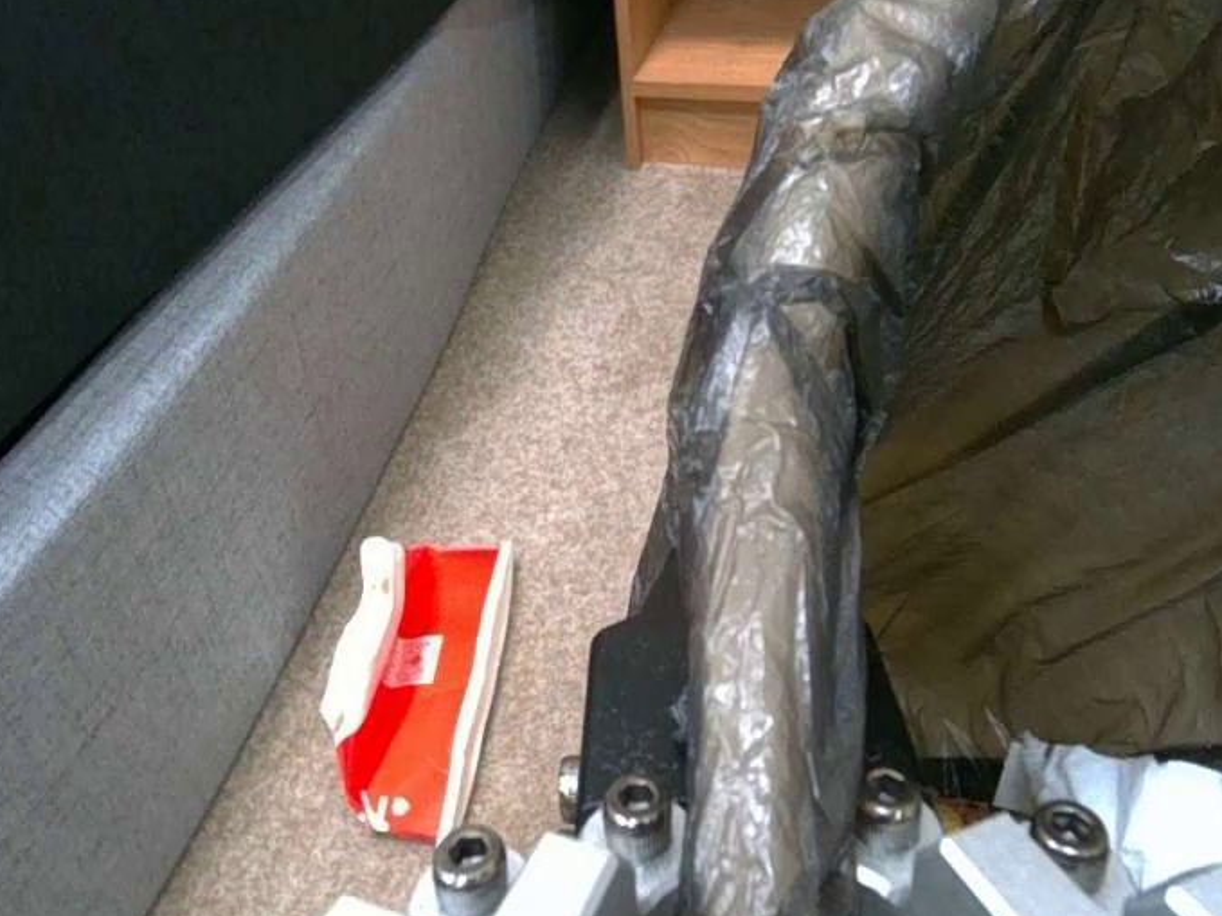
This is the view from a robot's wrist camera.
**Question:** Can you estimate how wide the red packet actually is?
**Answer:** 3.9 in wide.

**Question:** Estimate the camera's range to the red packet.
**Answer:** 21.0 in.

